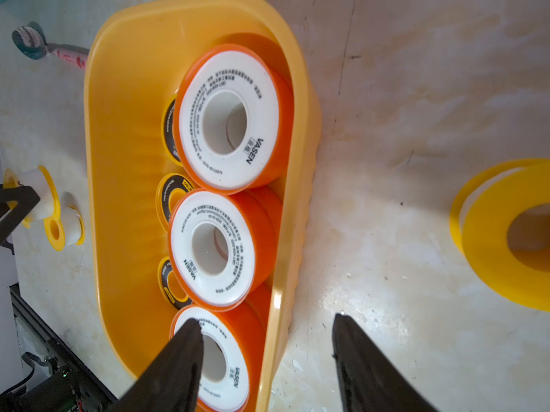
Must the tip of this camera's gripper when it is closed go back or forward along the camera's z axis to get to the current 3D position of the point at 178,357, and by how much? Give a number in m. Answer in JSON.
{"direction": "back", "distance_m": 0.022}

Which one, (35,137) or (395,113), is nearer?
(395,113)

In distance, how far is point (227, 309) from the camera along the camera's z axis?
0.14 metres

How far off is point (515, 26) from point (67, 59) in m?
0.40

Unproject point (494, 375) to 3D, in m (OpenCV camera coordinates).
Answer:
(0.122, 0.088, 0.134)

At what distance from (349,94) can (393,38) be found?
33 millimetres

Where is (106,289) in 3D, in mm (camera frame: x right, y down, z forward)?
(-147, 68, 198)

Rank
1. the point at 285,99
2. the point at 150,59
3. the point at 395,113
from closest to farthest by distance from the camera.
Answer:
the point at 285,99
the point at 395,113
the point at 150,59

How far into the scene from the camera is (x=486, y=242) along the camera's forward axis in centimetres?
10.5

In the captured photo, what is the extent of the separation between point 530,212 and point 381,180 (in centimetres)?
6.7

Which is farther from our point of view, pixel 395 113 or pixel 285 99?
pixel 395 113

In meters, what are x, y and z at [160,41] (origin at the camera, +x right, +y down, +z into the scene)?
(-0.073, -0.098, 0.144)

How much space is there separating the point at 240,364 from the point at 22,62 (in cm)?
49.7

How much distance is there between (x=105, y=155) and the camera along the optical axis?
175 millimetres

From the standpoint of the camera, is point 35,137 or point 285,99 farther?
point 35,137

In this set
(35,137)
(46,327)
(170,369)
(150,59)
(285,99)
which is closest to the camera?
(170,369)

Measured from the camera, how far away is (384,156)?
13.9 centimetres

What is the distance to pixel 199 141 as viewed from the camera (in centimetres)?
13.8

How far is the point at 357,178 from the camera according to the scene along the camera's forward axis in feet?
0.49

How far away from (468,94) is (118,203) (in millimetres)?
245

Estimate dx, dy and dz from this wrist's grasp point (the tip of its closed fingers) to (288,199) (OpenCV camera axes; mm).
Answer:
(8, -51, 4)

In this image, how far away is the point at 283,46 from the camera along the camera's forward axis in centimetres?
9.0

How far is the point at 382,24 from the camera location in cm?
12.8

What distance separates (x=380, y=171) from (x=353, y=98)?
44mm

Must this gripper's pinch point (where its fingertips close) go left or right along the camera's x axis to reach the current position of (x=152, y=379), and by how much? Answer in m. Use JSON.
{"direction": "left", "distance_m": 0.032}

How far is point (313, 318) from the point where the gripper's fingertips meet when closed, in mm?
94

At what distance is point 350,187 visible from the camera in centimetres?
15.1
